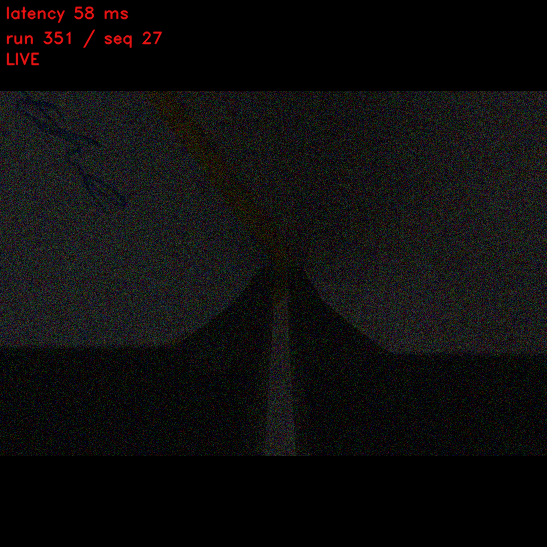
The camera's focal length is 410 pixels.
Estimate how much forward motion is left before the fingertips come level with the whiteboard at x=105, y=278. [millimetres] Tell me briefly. Around 14 mm to go.
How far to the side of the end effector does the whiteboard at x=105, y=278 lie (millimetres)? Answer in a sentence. That's 76 mm left.
